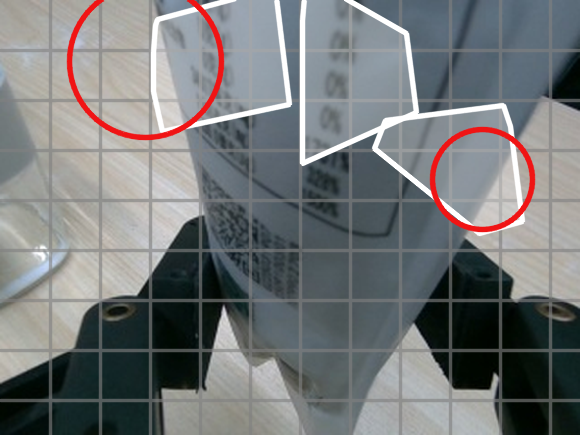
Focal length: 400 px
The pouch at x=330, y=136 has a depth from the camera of 1.7 inches.
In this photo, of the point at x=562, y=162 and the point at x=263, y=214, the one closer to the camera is the point at x=263, y=214.
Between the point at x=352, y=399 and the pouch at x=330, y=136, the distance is 2.4 inches.
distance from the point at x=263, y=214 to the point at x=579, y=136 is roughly 17.6 inches
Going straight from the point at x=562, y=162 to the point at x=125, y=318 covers 15.8 inches.
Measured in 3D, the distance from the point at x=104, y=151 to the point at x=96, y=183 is 1.3 inches.
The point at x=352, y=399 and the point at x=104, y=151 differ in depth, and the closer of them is the point at x=352, y=399.
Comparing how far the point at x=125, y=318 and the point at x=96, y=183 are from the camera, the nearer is the point at x=125, y=318.
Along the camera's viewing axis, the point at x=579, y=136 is 15.4 inches out.
